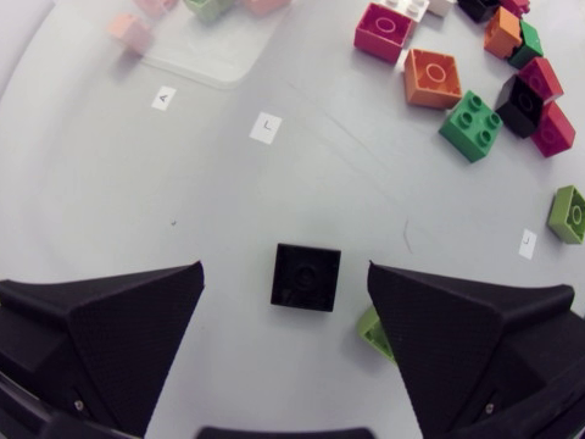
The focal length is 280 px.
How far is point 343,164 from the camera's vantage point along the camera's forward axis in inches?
6.20

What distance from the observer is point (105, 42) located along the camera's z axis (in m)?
0.185

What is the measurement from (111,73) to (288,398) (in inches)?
11.46

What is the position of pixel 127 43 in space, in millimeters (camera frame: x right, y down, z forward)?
(-129, -135, 154)

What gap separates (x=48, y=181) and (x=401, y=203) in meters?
0.296

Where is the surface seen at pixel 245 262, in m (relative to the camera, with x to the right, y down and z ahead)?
(-0.028, 0.026, 0.160)

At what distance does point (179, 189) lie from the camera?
167 mm

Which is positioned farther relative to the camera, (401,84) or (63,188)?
(63,188)

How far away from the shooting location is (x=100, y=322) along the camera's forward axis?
1.84 inches

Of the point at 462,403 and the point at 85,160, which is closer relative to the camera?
the point at 462,403

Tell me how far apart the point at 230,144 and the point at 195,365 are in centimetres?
14.8

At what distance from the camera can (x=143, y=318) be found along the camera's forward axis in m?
0.064

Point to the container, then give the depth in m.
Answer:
(199, 61), 0.171 m

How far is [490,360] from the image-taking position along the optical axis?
0.121 ft

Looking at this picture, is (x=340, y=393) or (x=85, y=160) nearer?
(x=340, y=393)

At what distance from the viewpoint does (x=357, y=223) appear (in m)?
0.155

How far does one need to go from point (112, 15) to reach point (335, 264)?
12.73 inches

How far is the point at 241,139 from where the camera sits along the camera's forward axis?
0.539 feet
